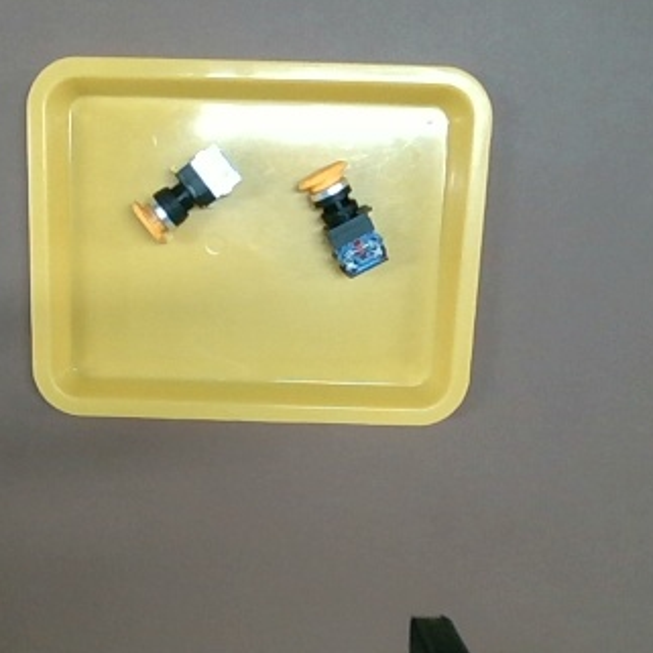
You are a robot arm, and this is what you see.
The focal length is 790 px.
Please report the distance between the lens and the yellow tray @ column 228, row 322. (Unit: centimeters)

The depth is 61.8 centimeters.

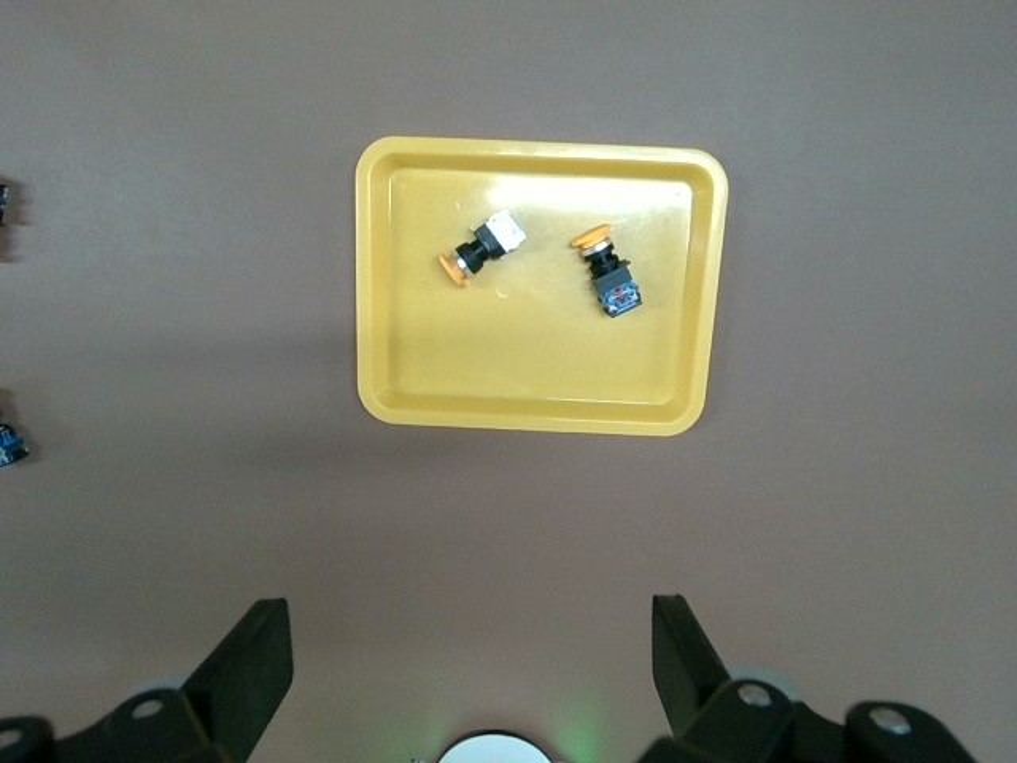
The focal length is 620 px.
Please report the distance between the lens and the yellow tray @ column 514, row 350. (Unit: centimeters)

The depth is 60.6 centimeters.

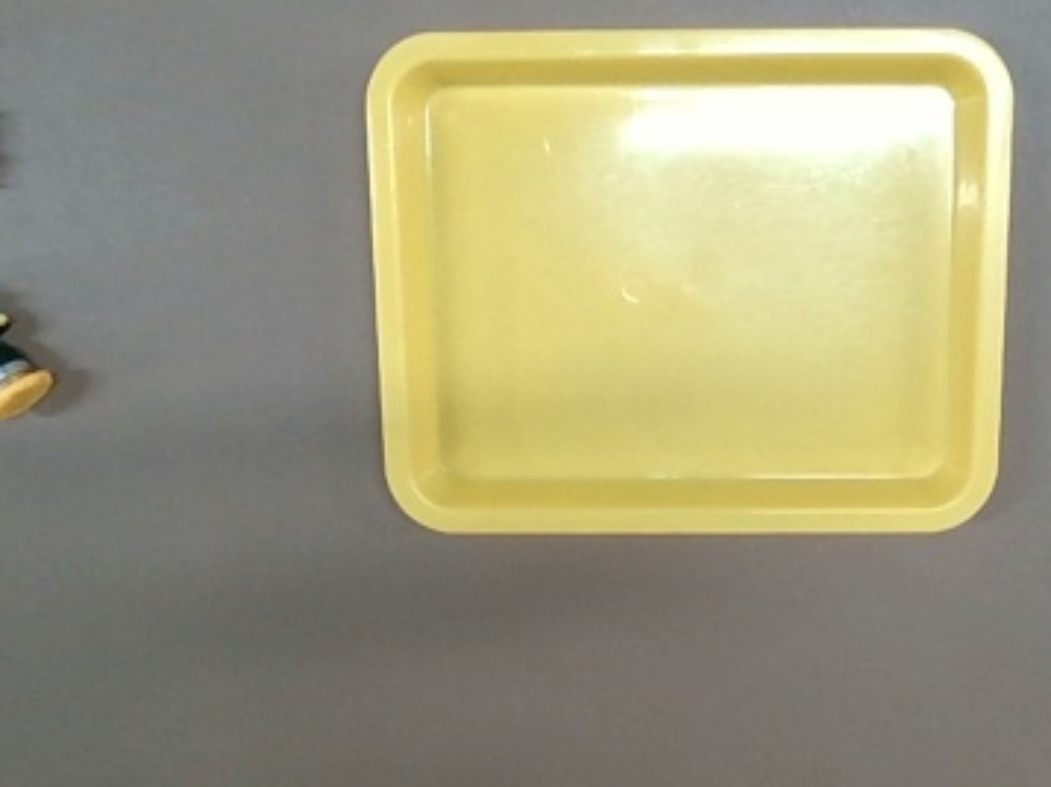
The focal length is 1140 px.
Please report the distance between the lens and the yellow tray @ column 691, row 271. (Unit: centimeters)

The depth is 62.1 centimeters.

